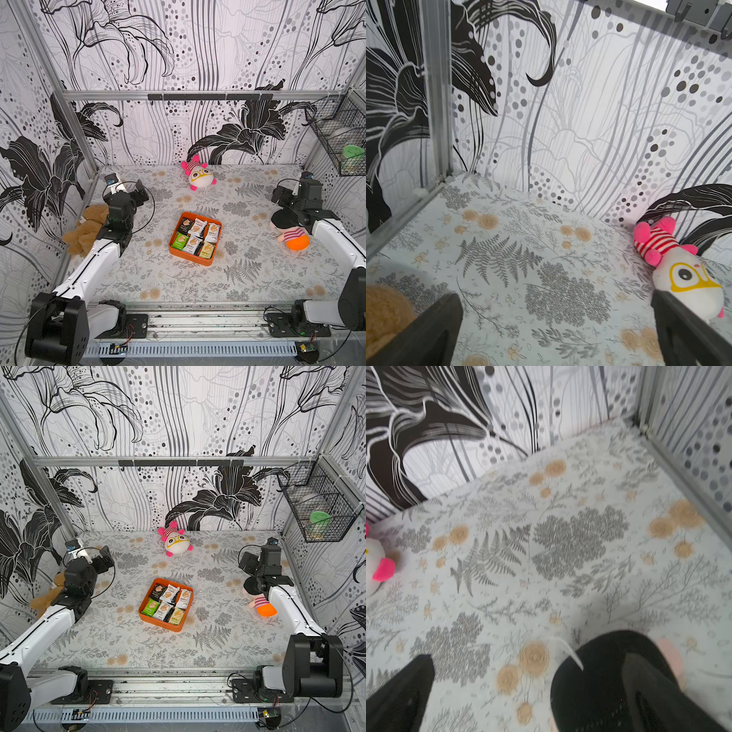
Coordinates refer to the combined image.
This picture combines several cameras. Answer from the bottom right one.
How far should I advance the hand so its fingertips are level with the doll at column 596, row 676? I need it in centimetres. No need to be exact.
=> I'd say 4 cm.
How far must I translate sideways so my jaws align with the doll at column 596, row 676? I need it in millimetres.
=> Close to 53 mm right.
